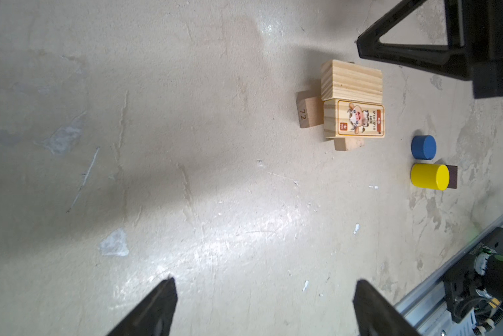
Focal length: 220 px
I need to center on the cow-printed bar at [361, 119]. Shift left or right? right
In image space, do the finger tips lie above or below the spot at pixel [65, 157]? below
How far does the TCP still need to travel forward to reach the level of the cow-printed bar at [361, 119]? 117 millimetres
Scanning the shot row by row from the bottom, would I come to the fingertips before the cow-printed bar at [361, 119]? yes
